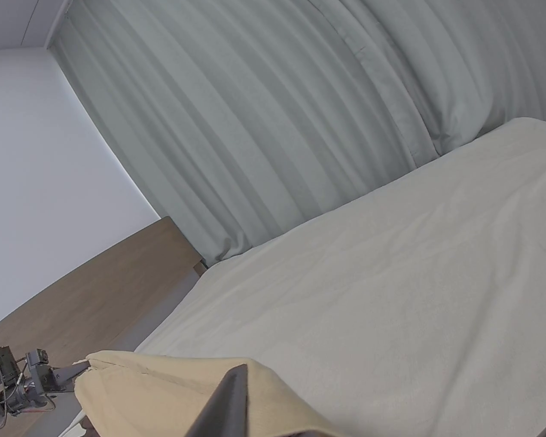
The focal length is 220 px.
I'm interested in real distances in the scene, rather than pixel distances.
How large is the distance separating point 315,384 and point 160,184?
1.398 metres

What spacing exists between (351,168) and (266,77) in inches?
23.30

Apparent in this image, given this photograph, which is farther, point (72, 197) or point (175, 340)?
point (72, 197)

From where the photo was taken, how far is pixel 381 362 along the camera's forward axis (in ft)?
0.836

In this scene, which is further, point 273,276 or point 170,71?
point 170,71

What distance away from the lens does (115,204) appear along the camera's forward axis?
122.0 centimetres

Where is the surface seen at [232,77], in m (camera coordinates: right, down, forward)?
(-0.184, -0.707, 1.015)

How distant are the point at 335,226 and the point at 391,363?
65.4cm

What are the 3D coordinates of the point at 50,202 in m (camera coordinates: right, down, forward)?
(-1.203, -0.136, 0.876)

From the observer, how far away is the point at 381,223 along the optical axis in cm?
66.3

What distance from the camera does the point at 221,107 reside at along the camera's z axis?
3.632ft

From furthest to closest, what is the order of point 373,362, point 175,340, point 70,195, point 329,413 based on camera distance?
point 70,195 → point 175,340 → point 373,362 → point 329,413

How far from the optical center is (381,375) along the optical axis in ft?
0.775

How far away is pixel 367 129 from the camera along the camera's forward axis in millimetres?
979

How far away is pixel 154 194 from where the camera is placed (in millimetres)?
1350

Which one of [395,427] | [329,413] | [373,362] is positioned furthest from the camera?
[373,362]

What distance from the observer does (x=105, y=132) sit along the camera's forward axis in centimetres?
128.3

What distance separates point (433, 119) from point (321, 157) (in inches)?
21.81

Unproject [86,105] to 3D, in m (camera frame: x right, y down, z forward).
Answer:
(-1.335, -0.896, 1.240)

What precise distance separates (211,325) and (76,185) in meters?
1.202

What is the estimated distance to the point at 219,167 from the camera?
1.253 m

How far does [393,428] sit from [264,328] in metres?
0.371

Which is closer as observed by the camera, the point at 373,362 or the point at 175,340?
the point at 373,362
